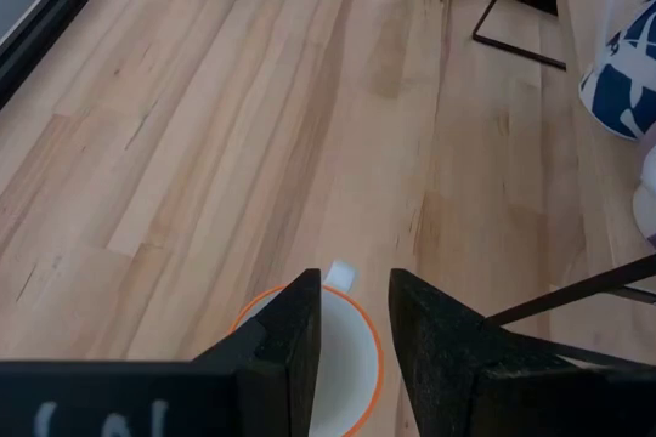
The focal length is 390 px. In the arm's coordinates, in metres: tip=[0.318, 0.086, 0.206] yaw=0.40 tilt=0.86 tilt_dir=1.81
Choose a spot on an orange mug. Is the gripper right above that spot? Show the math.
Orange mug: at (358, 363)
Where the gripper would land: (287, 383)
Error right in the image: about 0.029 m
Error up in the image: about 0.000 m
Image right, in the arm's axes = (cos(yaw), sin(yaw)) = (cos(0.40), sin(0.40)) = (0.921, 0.389)
Image up, in the arm's axes = (-sin(yaw), cos(yaw)) = (-0.389, 0.921)
Move = error right * image right + error up * image up = 0.029 * (0.921, 0.389) + 0.000 * (-0.389, 0.921) = (0.027, 0.011) m
New position = tip + move = (0.318, 0.086) + (0.027, 0.011) = (0.345, 0.097) m
Distance to move = sqrt(0.027^2 + 0.011^2) = 0.029 m
Lined up (within 0.02 m)? 0.029 >= 0.02, so no
